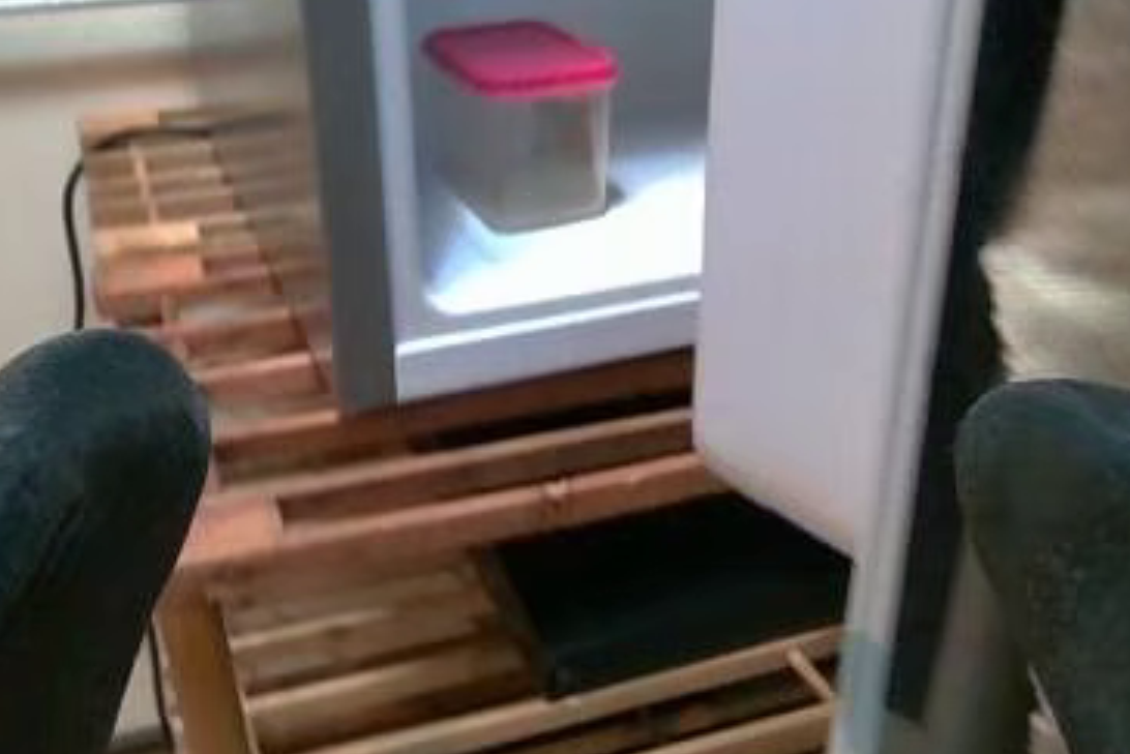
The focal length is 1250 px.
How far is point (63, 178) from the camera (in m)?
0.801
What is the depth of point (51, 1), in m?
0.754
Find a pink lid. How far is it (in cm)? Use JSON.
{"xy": [523, 54], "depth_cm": 51.8}
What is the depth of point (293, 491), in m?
0.416
